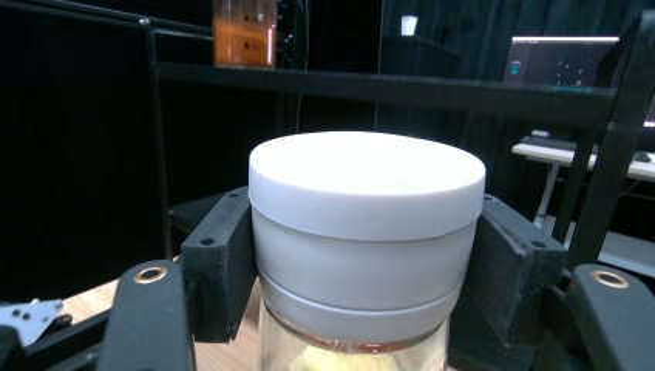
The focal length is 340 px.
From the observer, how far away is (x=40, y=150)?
2.649 ft

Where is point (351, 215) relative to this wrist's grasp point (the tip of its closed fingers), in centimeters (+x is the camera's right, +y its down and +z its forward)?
(-0.4, -0.3, -5.0)

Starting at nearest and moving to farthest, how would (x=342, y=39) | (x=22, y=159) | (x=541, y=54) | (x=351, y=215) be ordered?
(x=351, y=215) < (x=22, y=159) < (x=342, y=39) < (x=541, y=54)

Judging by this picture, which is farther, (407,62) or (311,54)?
(407,62)

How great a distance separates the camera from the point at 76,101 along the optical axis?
855 millimetres

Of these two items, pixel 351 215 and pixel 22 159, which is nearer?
pixel 351 215

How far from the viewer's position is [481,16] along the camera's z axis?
208.4cm

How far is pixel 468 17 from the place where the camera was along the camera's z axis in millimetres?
2133

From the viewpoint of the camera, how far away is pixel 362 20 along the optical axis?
1354 millimetres

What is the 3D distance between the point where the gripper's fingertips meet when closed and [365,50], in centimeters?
142.9

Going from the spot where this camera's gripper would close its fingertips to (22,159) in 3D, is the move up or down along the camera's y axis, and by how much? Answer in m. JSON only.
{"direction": "up", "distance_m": 0.070}

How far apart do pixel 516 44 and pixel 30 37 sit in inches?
79.52

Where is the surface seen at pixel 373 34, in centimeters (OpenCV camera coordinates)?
(19.4, -62.4, 137.5)

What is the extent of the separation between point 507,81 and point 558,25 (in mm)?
424

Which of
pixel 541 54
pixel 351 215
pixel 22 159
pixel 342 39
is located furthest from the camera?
pixel 541 54

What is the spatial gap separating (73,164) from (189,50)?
52.5 centimetres

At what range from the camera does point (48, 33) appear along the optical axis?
78.9 centimetres

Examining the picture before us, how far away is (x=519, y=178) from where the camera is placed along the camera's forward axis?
6.715 feet

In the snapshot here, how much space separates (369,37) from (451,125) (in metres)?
1.12

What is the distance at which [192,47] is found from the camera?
114.5cm

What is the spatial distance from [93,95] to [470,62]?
6.853 feet

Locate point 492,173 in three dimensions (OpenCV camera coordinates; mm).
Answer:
(1066, -81, 2146)

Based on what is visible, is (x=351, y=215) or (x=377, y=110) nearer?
(x=351, y=215)

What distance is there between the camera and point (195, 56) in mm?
1164

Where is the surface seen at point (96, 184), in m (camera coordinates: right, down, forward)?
(-0.637, -0.005, 0.924)

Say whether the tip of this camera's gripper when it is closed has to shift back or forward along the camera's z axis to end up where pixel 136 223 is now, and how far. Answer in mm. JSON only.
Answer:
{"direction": "forward", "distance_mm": 929}

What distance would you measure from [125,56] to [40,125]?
28.8 centimetres
